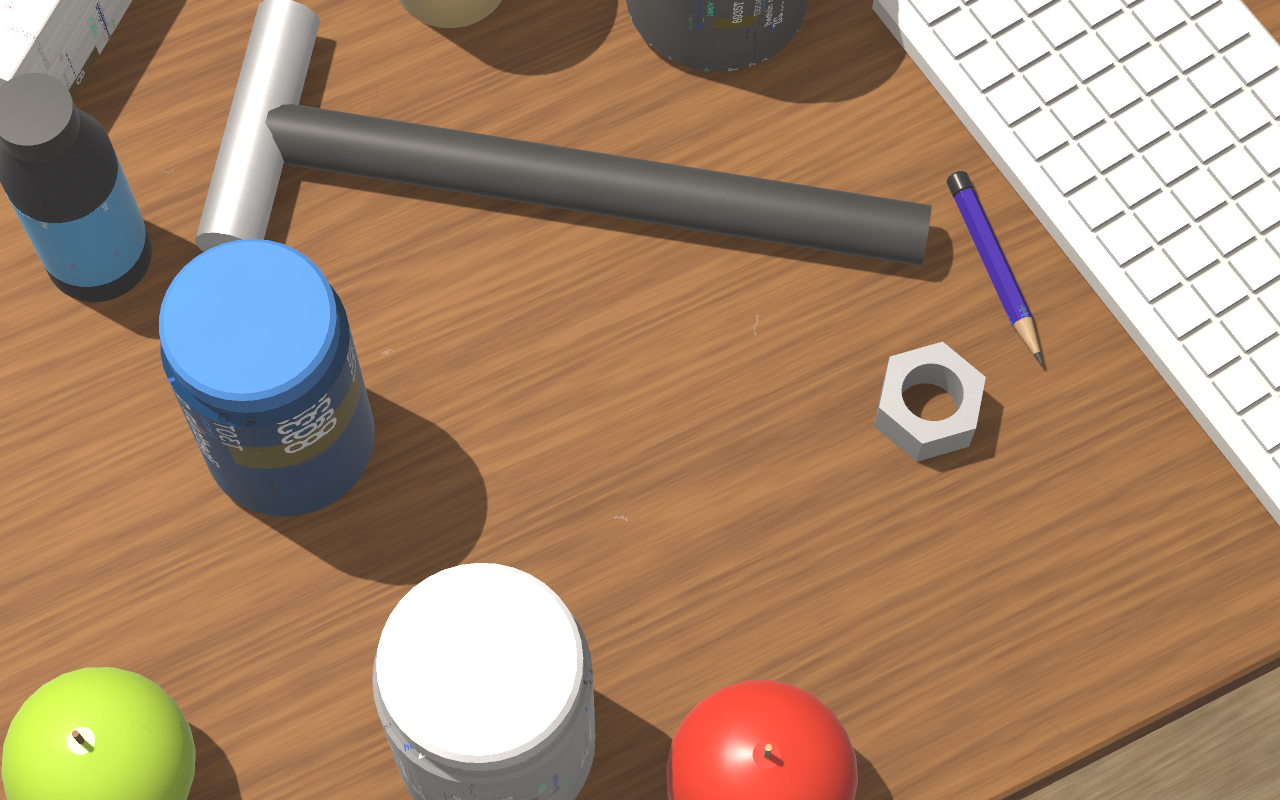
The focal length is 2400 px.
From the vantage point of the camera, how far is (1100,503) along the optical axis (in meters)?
0.947

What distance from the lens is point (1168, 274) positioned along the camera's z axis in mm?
966

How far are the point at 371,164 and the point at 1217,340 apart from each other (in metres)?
0.347

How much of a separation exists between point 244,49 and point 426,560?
0.798ft

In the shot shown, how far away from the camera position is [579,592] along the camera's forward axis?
3.057ft

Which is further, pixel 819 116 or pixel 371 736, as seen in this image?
pixel 819 116

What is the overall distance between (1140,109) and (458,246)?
287mm

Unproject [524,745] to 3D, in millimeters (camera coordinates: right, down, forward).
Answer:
(-38, 114, 791)

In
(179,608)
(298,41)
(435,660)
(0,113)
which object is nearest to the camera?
(435,660)

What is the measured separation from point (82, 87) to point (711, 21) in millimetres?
268

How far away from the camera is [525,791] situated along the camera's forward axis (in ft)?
2.719

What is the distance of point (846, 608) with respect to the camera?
3.052ft

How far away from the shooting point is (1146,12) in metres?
1.011

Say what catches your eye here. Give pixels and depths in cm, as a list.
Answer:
- bottle (70,191): 89.4 cm
- pencil (993,259): 97.7 cm

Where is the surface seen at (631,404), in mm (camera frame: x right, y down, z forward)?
(-3, 2, 961)

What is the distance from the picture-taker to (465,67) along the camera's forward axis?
3.342ft

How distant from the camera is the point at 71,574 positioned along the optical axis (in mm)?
933

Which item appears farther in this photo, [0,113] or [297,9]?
[297,9]
